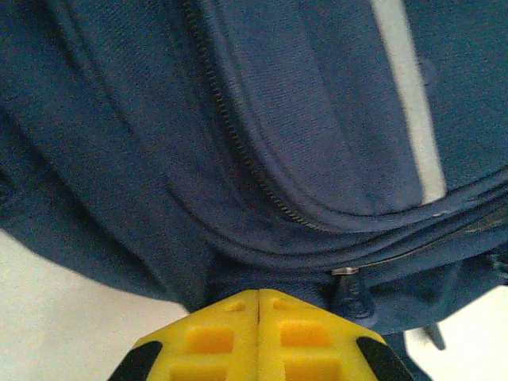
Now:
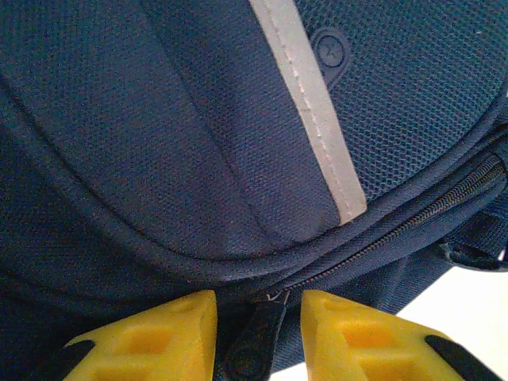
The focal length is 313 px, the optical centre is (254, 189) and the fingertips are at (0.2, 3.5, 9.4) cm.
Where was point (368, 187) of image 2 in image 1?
[446, 180]
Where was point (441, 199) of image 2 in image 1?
[494, 213]
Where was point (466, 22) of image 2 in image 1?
out of view
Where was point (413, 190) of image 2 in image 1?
[480, 190]
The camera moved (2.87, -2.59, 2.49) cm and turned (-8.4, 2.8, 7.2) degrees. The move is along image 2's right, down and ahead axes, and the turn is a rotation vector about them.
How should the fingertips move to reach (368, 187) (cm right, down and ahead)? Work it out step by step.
In image 1: (446, 180)
Lens distortion: small
Corrected for the turn = (446, 180) rotated by (8.4, -2.8, -7.2) degrees = (424, 112)
Parallax in y = 112 - 187 = -75 px
Pixels from centre = 112 - 189 = -77 px
Depth = (focal length * move down - pixels from centre * move ahead) / parallax = (313 * (-2.59) - (-77) * 2.49) / (-75) = (-810.67 - (-191.73)) / (-75) = -618.94 / (-75) = 8.3 cm
Right of the camera = (x - centre x) * depth / focal length = (368 - 254) * 8.3 / 313 = 3.0 cm
Down from the camera = (y - centre y) * depth / focal length = (187 - 189) * 8.3 / 313 = -0.1 cm
From the fingertips = (right, down, depth) - fingertips = (3.0, -0.1, 8.3) - (0.2, 3.5, 9.4) = (2.8, -3.6, -1.1) cm
Between the fingers? no
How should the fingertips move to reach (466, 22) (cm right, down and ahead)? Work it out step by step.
In image 1: out of view, so can't triangulate
Estimated depth: about 8.0 cm
Right of the camera = (x - centre x) * depth / focal length = (466 - 254) * 8.0 / 313 = 5.4 cm
Down from the camera = (y - centre y) * depth / focal length = (22 - 189) * 8.0 / 313 = -4.3 cm
From the fingertips = (right, down, depth) - fingertips = (5.4, -4.3, 8.0) - (0.2, 3.5, 9.4) = (5.2, -7.8, -1.4) cm
Between the fingers? no
